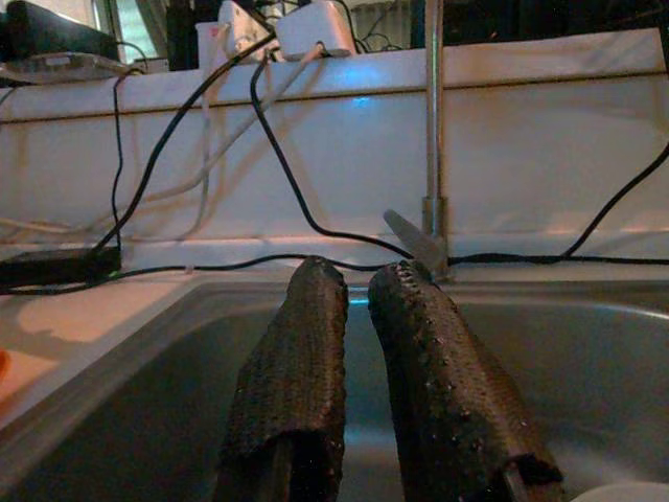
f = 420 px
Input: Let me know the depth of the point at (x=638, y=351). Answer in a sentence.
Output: The point at (x=638, y=351) has a depth from the camera of 0.34 meters.
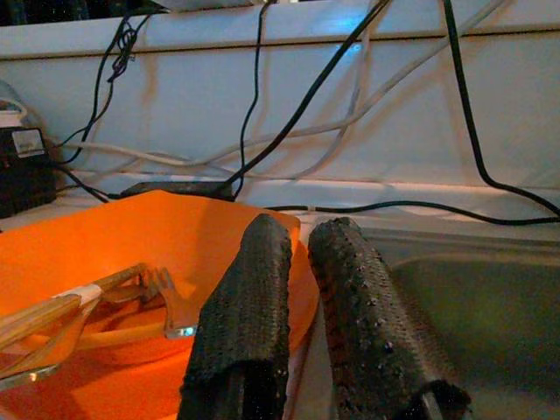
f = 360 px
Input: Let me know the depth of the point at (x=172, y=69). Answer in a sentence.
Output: The point at (x=172, y=69) has a depth from the camera of 0.42 meters.
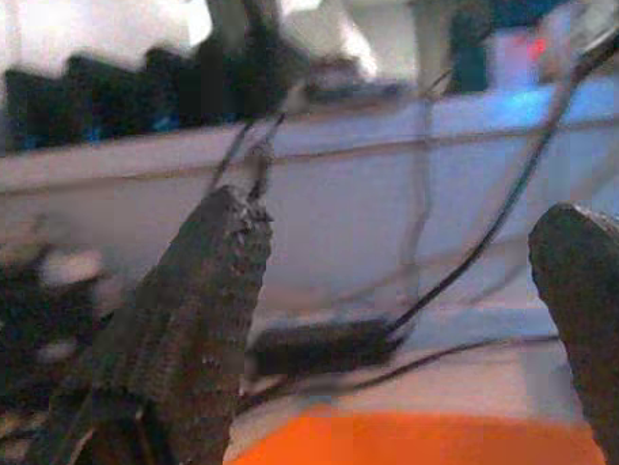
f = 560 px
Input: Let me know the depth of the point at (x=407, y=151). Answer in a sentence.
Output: The point at (x=407, y=151) has a depth from the camera of 0.49 meters.
